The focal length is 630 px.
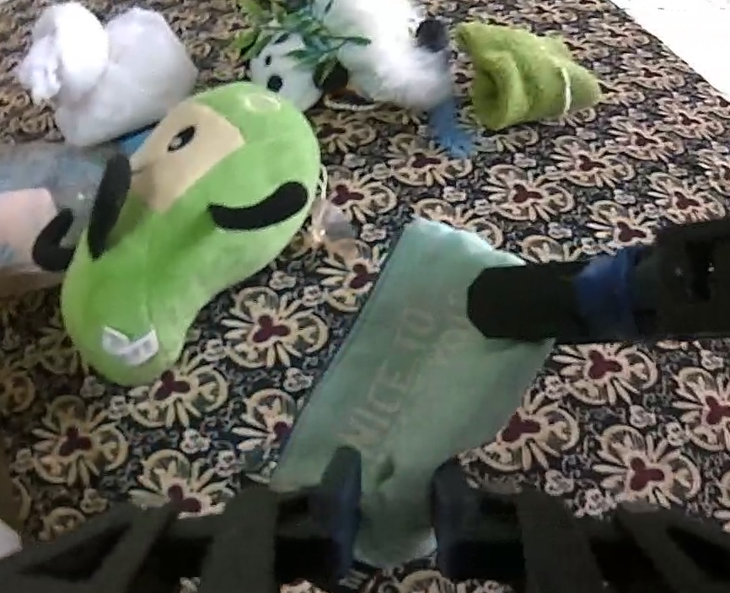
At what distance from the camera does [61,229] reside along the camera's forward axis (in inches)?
10.08

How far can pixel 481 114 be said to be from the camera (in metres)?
0.339

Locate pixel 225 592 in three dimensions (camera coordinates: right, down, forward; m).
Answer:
(-0.018, 0.036, 0.070)

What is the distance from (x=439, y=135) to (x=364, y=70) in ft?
0.191

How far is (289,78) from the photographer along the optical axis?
1.065 ft

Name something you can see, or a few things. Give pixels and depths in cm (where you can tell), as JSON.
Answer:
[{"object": "white plush", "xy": [110, 68], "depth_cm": 30.7}, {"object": "green rolled towel", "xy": [515, 77], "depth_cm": 31.5}, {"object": "patterned tablecloth", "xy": [641, 220]}, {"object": "light teal towel", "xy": [414, 363], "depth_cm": 15.5}, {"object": "small panda toy", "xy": [287, 72], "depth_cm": 32.4}, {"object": "white fluffy toy", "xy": [380, 26], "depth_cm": 30.0}]

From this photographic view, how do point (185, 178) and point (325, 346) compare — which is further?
point (325, 346)

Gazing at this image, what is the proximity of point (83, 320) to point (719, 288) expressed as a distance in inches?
8.12

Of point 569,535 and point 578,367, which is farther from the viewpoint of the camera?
point 578,367

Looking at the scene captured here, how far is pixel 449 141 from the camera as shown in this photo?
33.5cm

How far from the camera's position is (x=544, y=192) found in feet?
1.033

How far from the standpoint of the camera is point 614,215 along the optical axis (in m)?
0.304

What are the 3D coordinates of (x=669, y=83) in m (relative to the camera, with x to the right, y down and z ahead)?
(0.207, -0.149, 0.378)

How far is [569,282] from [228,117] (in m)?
0.158

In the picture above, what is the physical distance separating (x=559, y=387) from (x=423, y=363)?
11.6cm

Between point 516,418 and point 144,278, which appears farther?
point 516,418

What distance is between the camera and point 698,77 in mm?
387

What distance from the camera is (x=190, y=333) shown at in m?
0.266
